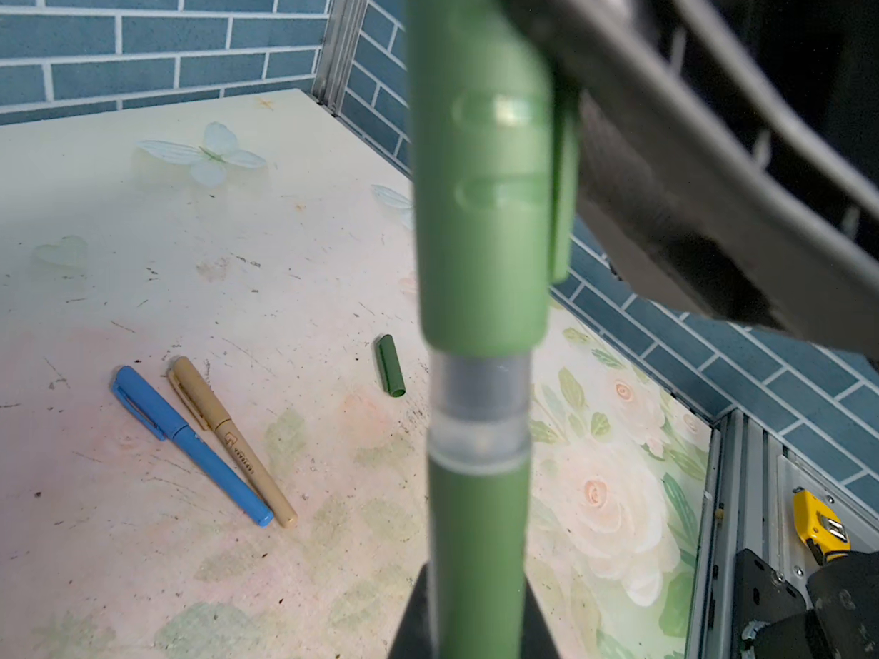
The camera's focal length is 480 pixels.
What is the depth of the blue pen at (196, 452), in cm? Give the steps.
Physical size ≈ 13.4 cm
Edges: (116, 374), (269, 523)
Size in pixels = √((269 − 116)² + (523 − 374)²) = 214 px
Distance = focal length × physical size ÷ size in pixels = 480 × 13.4 ÷ 214 = 30.1 cm
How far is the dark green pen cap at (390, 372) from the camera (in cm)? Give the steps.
Physical size ≈ 5.3 cm
Edges: (382, 337), (396, 396)
Size in pixels = √((396 − 382)² + (396 − 337)²) = 61 px
Distance = focal length × physical size ÷ size in pixels = 480 × 5.3 ÷ 61 = 41.7 cm
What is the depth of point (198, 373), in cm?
34.6
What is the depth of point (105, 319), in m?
0.341
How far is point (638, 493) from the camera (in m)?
0.458
